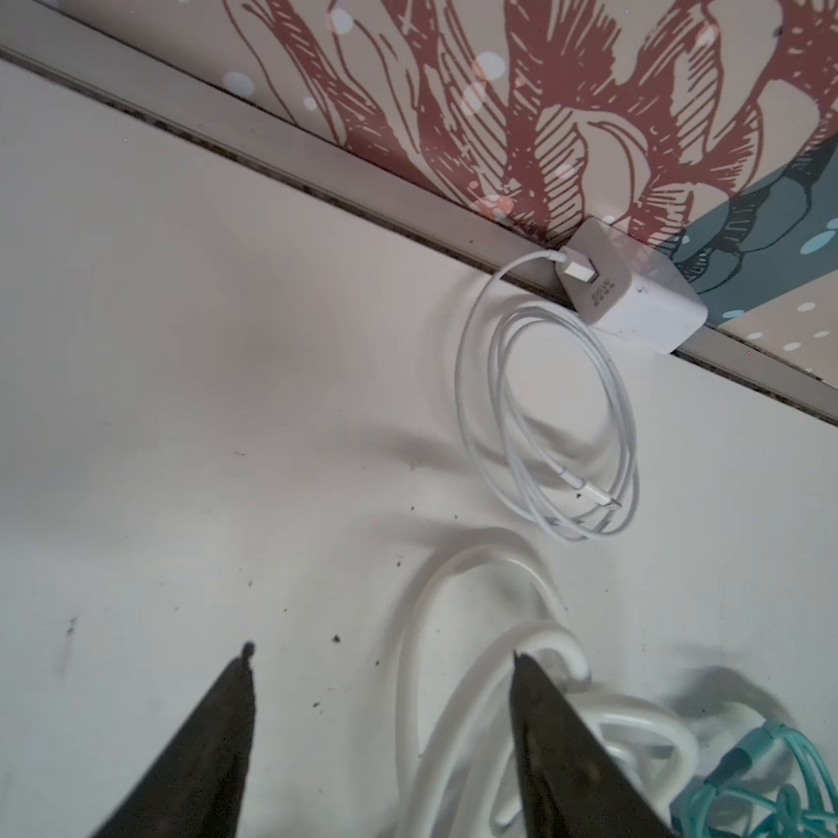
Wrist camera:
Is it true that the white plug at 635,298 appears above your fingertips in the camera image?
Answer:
yes
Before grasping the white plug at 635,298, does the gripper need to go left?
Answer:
no
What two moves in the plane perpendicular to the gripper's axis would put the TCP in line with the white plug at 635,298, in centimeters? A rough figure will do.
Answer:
right: 11, up: 4
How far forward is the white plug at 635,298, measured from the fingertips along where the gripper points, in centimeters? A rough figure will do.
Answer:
14
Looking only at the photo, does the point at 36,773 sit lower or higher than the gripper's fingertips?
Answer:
lower
